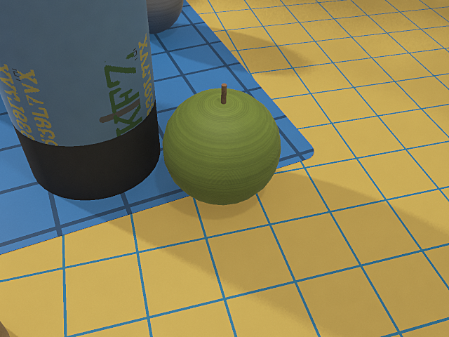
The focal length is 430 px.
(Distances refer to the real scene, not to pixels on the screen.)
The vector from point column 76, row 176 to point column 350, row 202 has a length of 148mm.
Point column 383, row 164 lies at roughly 263mm from the camera.
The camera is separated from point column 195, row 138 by 199mm.
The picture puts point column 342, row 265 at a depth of 211mm.
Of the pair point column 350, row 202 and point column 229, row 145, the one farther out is point column 350, row 202.
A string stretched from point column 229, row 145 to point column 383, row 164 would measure 116mm.
